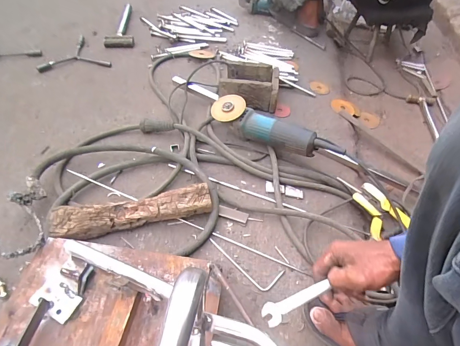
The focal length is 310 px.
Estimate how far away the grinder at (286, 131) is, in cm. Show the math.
Opposite edges: (221, 96), (343, 154)
Actual size ≈ 32.2 cm
Size in the image = √((343 − 221)² + (154 − 96)²) = 135 px
Distance = focal length × actual size / size in the image = 310 × 32.2 / 135 = 73.9 cm
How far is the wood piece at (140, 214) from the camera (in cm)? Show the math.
Opposite edges: (48, 227), (211, 200)
Actual size ≈ 31.2 cm
Size in the image = √((211 − 48)² + (227 − 200)²) = 165 px
Distance = focal length × actual size / size in the image = 310 × 31.2 / 165 = 58.6 cm
